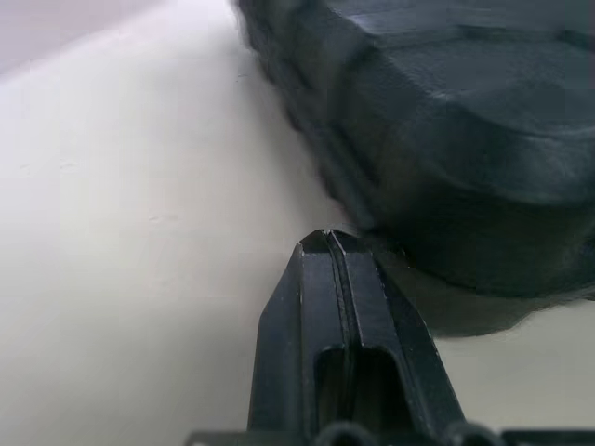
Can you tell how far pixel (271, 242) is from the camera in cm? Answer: 12.4
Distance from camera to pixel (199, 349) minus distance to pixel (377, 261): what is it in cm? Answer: 2.2
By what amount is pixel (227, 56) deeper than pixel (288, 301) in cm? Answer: 15.9
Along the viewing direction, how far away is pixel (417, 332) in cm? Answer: 6.3
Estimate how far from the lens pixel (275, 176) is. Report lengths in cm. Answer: 15.0
